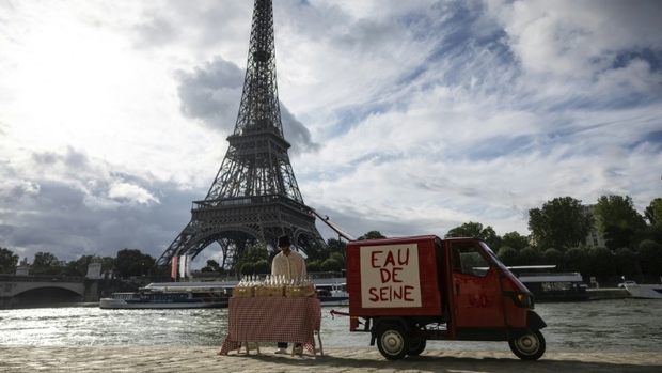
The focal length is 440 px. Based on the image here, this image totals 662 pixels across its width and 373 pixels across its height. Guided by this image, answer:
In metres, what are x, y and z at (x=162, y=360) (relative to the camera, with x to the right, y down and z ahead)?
(-2.73, 2.83, 7.20)

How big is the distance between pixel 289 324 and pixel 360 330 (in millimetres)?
1532

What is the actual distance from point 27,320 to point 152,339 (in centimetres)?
2298

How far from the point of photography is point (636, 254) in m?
65.1

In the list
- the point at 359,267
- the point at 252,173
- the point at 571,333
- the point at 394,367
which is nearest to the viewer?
the point at 394,367

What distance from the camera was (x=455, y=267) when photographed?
27.1ft

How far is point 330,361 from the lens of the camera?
297 inches

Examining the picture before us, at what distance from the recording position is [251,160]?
7781 cm

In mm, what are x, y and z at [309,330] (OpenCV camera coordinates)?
(-412, 2711, 8336)

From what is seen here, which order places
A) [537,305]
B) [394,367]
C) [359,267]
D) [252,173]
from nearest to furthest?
[394,367], [359,267], [537,305], [252,173]

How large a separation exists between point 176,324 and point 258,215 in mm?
38592

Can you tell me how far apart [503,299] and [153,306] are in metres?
52.8

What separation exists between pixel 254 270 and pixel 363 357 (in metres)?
56.8

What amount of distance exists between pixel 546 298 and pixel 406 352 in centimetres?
5191

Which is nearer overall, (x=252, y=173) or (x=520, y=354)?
(x=520, y=354)

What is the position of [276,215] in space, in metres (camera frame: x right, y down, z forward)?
(-8.23, 4.31, 66.31)

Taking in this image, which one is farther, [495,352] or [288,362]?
[495,352]

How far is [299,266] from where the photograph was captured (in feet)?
30.9

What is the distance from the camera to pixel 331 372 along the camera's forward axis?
6211 millimetres

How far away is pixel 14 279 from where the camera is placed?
2566 inches

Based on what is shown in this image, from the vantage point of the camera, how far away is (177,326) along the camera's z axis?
88.0 ft

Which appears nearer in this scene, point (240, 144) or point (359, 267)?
point (359, 267)

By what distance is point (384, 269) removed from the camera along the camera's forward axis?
8.45m
